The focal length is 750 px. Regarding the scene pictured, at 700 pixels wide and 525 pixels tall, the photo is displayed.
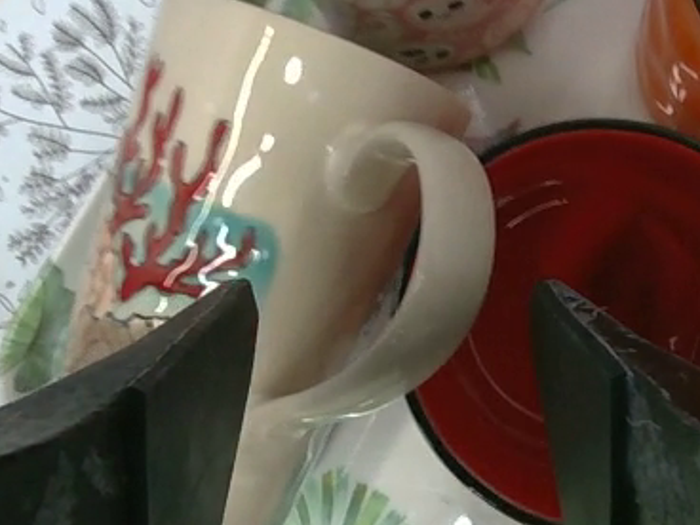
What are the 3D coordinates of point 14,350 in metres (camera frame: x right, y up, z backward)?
(-0.118, -0.031, -0.272)

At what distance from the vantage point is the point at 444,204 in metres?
0.14

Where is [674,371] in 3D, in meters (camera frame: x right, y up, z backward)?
(0.042, -0.014, -0.094)

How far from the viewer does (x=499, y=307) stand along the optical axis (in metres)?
0.24

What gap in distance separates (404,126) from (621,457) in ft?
0.29

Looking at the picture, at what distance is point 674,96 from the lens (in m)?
0.19

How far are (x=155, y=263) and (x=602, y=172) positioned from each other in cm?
11.5

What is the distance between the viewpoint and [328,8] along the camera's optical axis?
0.22 metres

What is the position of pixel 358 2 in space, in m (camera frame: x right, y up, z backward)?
(0.002, 0.069, -0.193)

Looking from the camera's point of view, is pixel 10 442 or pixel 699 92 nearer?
pixel 10 442

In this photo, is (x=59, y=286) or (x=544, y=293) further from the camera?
(x=59, y=286)

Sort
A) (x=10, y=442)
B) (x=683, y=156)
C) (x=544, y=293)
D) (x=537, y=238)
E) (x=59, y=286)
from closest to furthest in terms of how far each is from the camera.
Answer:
(x=10, y=442) → (x=544, y=293) → (x=683, y=156) → (x=537, y=238) → (x=59, y=286)

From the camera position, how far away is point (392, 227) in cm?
18.7

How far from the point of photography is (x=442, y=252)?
0.14 m

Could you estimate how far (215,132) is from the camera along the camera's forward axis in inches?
6.83

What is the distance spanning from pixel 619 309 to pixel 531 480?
80mm

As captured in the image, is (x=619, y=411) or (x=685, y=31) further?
(x=685, y=31)

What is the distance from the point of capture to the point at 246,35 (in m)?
0.17

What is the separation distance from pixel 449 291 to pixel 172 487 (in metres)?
0.07

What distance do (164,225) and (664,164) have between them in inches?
4.68

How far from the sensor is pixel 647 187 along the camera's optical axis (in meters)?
0.19

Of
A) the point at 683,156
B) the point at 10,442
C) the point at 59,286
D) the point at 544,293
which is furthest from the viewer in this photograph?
the point at 59,286

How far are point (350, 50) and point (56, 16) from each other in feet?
0.58
